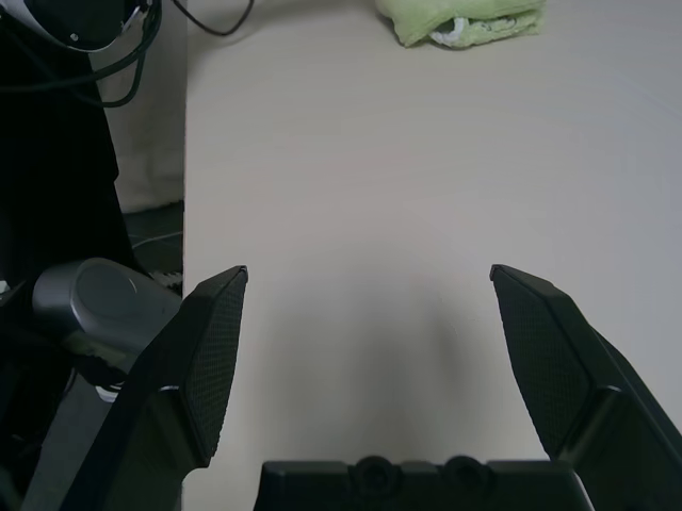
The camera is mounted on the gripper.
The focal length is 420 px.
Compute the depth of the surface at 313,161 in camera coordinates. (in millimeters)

Roughly 296 mm from the viewpoint.

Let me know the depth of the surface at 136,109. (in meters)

Estimated at 1.014 m.

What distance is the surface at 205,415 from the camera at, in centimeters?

Estimated at 8.9 cm.

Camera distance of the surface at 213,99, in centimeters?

Its depth is about 34.8 cm.

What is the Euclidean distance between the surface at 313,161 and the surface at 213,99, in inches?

Around 4.7 in, point to point.

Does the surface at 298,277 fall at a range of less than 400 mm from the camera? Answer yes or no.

Yes.

